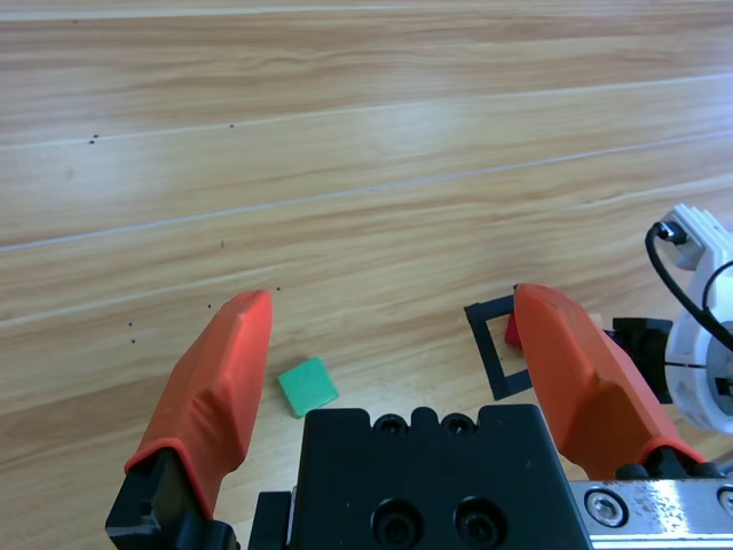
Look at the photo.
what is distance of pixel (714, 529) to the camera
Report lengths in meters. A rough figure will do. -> ~0.07 meters
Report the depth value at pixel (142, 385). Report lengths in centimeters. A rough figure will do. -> ~39 centimeters
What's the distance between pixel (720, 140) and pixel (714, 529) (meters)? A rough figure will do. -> ~0.81 meters
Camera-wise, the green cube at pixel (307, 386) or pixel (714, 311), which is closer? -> Pixel (714, 311)
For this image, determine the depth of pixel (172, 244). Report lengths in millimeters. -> ~434 millimeters
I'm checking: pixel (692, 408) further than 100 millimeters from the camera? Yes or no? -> Yes
